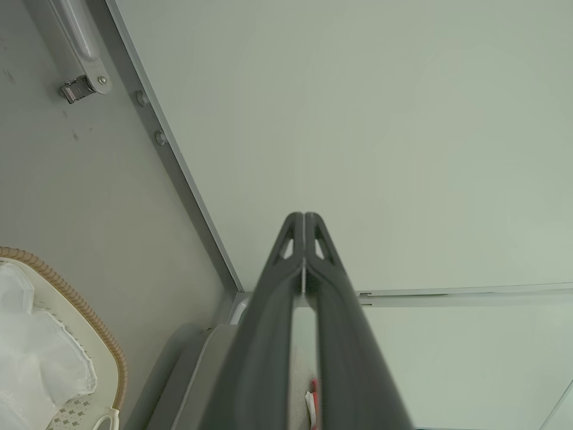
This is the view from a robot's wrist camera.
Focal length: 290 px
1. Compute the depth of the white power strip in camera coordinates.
I don't see the white power strip anywhere in the frame.
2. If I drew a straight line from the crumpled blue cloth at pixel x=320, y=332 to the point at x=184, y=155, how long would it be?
The camera can't see the crumpled blue cloth from here.
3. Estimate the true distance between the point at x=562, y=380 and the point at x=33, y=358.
56.9 inches
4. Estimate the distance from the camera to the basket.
15.2 inches
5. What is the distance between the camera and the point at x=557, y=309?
30.1 inches
